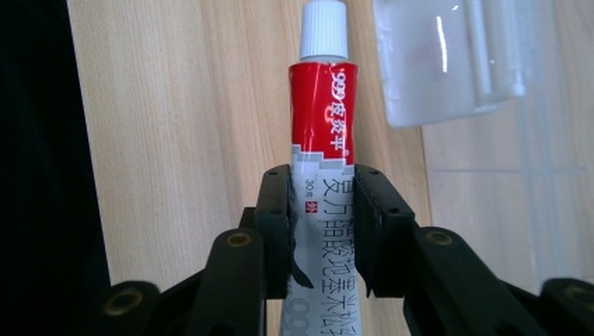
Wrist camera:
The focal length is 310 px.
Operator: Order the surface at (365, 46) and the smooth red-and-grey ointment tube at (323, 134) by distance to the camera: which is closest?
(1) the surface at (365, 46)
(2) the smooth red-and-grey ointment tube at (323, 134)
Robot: (2) the smooth red-and-grey ointment tube at (323, 134)
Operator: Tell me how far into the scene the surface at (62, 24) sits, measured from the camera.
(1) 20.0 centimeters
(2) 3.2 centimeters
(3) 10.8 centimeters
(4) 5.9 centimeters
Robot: (1) 20.0 centimeters
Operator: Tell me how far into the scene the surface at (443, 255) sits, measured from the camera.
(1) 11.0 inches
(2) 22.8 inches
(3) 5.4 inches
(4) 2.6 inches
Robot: (4) 2.6 inches
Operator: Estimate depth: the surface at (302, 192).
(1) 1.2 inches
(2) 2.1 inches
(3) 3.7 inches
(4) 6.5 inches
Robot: (3) 3.7 inches
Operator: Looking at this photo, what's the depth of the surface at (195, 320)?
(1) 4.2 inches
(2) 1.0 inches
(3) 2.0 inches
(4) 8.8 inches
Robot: (3) 2.0 inches
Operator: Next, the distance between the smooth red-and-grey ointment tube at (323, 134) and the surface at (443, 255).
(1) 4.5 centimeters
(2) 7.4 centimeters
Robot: (1) 4.5 centimeters
